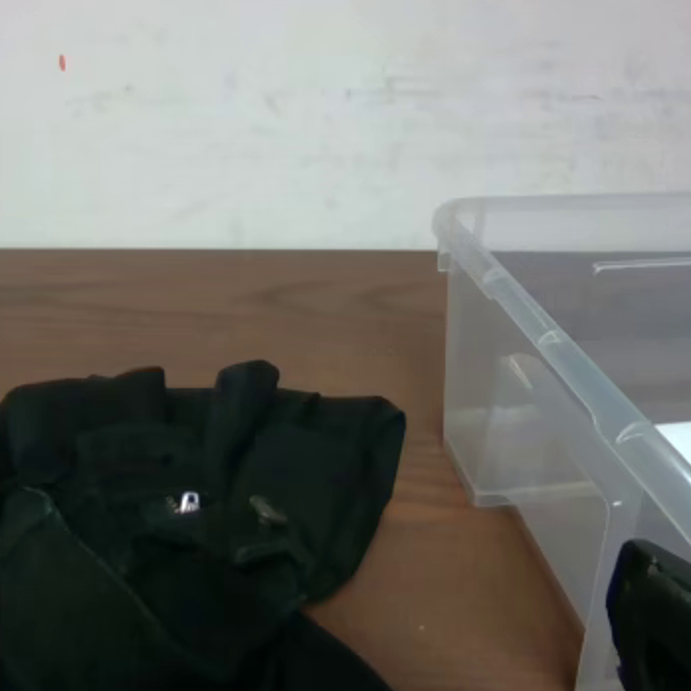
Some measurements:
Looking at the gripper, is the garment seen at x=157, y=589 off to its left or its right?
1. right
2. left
2. left
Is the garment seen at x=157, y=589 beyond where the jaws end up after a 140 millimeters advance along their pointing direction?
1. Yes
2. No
2. No
